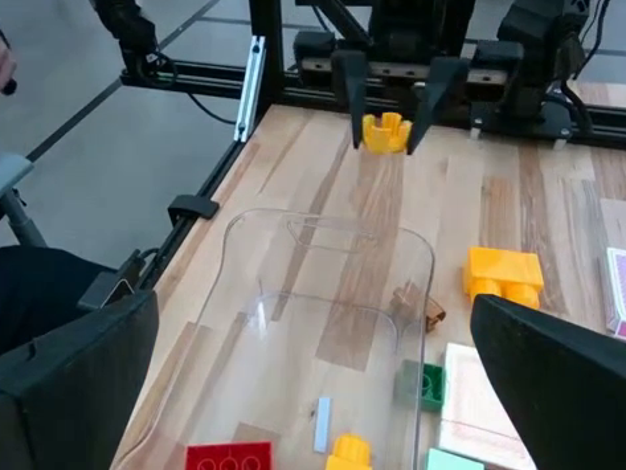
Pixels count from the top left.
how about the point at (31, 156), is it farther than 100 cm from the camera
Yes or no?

yes

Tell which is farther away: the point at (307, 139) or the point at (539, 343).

the point at (307, 139)

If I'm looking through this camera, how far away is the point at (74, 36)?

approximately 293.8 cm

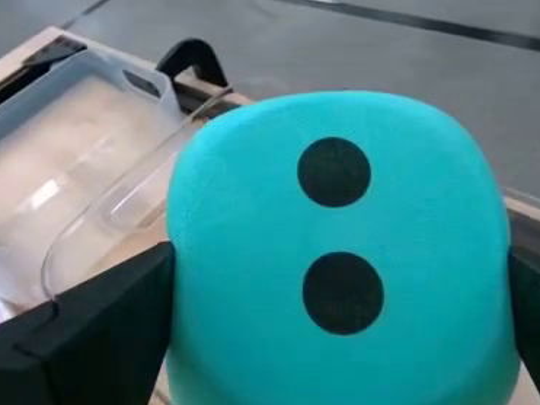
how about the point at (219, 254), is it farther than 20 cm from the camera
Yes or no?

no

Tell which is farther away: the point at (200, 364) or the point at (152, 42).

the point at (152, 42)

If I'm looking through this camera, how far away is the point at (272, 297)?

approximately 10.2 cm

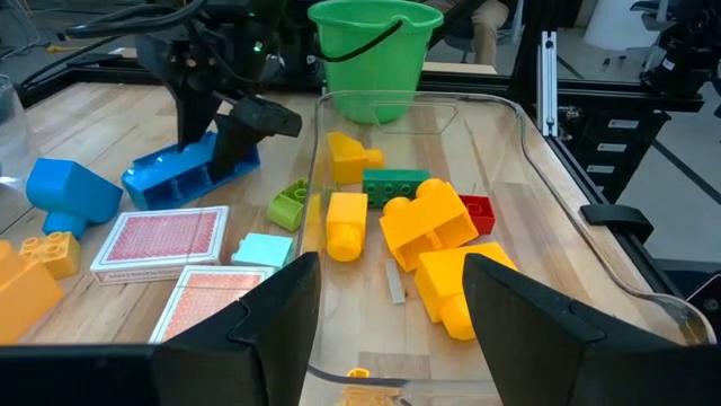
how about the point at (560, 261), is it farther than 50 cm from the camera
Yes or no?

no

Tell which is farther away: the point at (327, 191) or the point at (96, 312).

the point at (327, 191)

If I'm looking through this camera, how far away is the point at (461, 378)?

approximately 22.9 cm

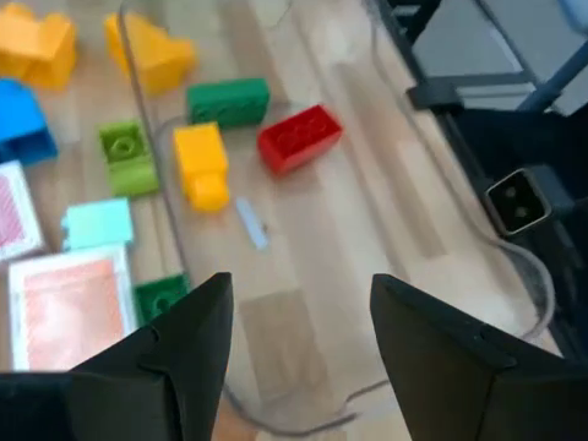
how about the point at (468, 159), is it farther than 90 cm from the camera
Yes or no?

no

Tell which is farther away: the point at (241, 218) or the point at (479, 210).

the point at (479, 210)

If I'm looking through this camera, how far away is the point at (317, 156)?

approximately 34.0 cm

